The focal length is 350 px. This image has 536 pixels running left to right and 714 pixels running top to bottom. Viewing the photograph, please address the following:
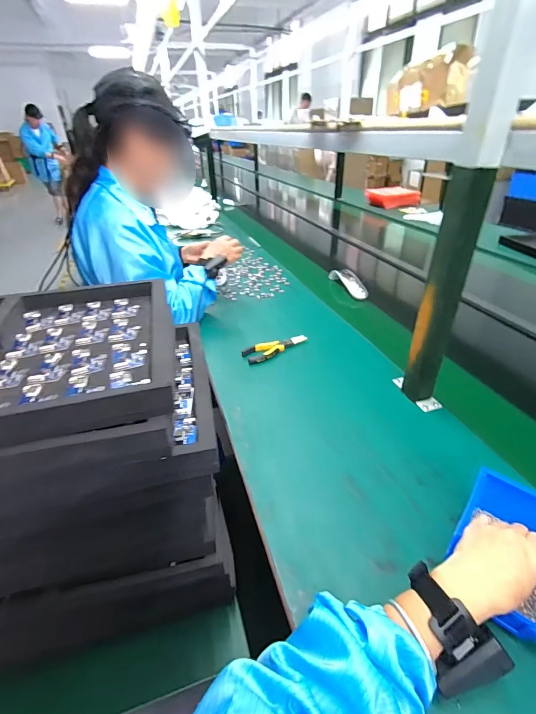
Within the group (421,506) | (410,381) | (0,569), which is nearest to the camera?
(0,569)

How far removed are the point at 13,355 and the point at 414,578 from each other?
0.506 meters

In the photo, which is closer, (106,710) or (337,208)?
(106,710)

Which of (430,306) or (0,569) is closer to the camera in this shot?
(0,569)

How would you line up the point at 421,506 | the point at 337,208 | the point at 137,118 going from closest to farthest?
the point at 421,506, the point at 137,118, the point at 337,208

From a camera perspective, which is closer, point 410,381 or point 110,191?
point 410,381

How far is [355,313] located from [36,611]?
915 mm

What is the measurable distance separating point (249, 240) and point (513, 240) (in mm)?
1029

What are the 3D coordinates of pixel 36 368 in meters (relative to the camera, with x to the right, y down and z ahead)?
(-0.264, 0.013, 0.403)

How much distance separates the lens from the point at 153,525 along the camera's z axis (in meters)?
0.452

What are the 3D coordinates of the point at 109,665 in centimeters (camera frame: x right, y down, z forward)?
(-23.8, 46.2, 53.9)

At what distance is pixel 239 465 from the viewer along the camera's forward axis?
1.810 feet

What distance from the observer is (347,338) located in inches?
32.54

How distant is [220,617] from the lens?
23.47 inches

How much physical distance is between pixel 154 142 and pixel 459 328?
1575 mm

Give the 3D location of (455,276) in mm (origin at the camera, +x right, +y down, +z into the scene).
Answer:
(290, -124, 537)

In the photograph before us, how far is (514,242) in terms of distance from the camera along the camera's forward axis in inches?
51.25

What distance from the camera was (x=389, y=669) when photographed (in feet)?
0.920

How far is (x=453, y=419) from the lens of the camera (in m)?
0.615

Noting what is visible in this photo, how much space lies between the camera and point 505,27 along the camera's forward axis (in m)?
0.363

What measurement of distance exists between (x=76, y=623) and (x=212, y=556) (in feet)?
0.805

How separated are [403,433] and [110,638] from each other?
0.560m

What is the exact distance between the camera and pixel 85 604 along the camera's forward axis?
1.746ft
